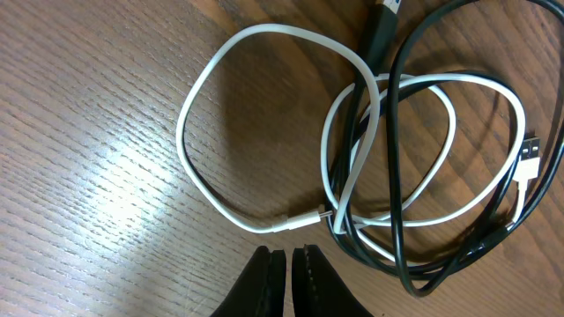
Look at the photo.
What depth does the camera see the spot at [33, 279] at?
approximately 0.138 meters
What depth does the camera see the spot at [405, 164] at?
approximately 0.159 meters
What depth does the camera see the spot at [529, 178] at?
approximately 0.176 meters
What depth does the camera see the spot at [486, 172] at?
approximately 0.172 meters
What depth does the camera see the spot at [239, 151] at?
approximately 0.138 meters
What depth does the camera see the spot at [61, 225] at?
approximately 0.133 meters
